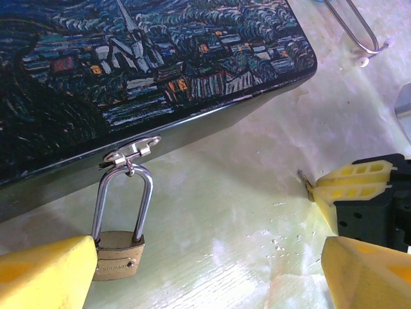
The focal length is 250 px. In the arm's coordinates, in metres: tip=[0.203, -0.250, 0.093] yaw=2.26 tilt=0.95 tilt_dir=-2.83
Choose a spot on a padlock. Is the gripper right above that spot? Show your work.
Padlock: at (117, 254)
Where the gripper would land: (151, 237)
Gap right in the picture ≈ -0.024 m
Gap up in the picture ≈ -0.010 m
Picture right, in the arm's axes = (cos(yaw), sin(yaw)) = (cos(2.26), sin(2.26)) = (-0.636, 0.772)
Picture up, in the arm's axes = (-sin(yaw), cos(yaw)) = (-0.772, -0.636)
Move = gap right · picture right + gap up · picture up = -0.024 · (-0.636, 0.772) + (-0.010) · (-0.772, -0.636) = (0.023, -0.012) m
Target = tip + move = (0.203, -0.250) + (0.023, -0.012) = (0.226, -0.262) m
Distance to move = √(0.023² + (-0.012)²) = 0.026 m
Lined up (within 0.02 m)? 0.026 ≥ 0.02, so no
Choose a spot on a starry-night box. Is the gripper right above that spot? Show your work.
Starry-night box: at (148, 71)
Where the gripper would land: (151, 237)
Gap right in the picture ≈ -0.030 m
Gap up in the picture ≈ 0.057 m
Picture right, in the arm's axes = (cos(yaw), sin(yaw)) = (cos(2.26), sin(2.26)) = (-0.636, 0.772)
Picture up, in the arm's axes = (-sin(yaw), cos(yaw)) = (-0.772, -0.636)
Move = gap right · picture right + gap up · picture up = -0.030 · (-0.636, 0.772) + 0.057 · (-0.772, -0.636) = (-0.025, -0.059) m
Target = tip + move = (0.203, -0.250) + (-0.025, -0.059) = (0.178, -0.309) m
Distance to move = √((-0.025)² + (-0.059)²) = 0.064 m
Lined up (within 0.02 m)? 0.064 ≥ 0.02, so no
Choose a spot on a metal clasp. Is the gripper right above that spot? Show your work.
Metal clasp: at (132, 150)
Where the gripper would land: (151, 237)
Gap right in the picture ≈ -0.031 m
Gap up in the picture ≈ 0.029 m
Picture right, in the arm's axes = (cos(yaw), sin(yaw)) = (cos(2.26), sin(2.26)) = (-0.636, 0.772)
Picture up, in the arm's axes = (-sin(yaw), cos(yaw)) = (-0.772, -0.636)
Move = gap right · picture right + gap up · picture up = -0.031 · (-0.636, 0.772) + 0.029 · (-0.772, -0.636) = (-0.003, -0.042) m
Target = tip + move = (0.203, -0.250) + (-0.003, -0.042) = (0.200, -0.292) m
Distance to move = √((-0.003)² + (-0.042)²) = 0.042 m
Lined up (within 0.02 m)? 0.042 ≥ 0.02, so no
